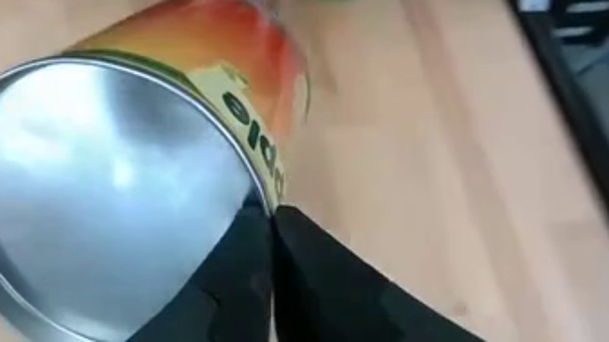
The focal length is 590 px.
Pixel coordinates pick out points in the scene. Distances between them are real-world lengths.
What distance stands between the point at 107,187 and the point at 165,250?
0.018 metres

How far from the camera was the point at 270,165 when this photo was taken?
0.357 feet

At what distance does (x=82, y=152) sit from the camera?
111mm

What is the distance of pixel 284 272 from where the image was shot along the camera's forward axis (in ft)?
0.293

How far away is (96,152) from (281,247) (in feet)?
0.150

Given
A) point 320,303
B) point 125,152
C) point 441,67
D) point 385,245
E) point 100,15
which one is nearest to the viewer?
point 320,303

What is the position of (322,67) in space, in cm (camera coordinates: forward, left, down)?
(46.8, -1.3, -8.2)

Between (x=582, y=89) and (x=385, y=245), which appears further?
(x=582, y=89)

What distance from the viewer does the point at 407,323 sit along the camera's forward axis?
0.068 m

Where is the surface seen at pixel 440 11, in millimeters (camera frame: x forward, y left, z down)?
(517, -114, -137)

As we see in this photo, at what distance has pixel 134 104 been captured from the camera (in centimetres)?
11.1

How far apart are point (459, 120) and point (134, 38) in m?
0.389

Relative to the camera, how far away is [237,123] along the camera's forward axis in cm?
10.2

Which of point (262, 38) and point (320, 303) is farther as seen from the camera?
point (262, 38)

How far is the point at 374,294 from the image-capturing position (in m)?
0.075

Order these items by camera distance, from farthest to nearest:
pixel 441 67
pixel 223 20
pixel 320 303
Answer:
1. pixel 441 67
2. pixel 223 20
3. pixel 320 303

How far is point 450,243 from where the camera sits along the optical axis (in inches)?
16.47

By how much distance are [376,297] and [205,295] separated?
0.81 inches

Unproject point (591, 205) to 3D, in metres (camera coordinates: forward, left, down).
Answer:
(0.453, -0.200, 0.023)

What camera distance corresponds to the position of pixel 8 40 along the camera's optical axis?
42.8 centimetres

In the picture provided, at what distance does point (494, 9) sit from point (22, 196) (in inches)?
19.42

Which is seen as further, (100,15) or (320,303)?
(100,15)

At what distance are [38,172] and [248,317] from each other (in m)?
0.065
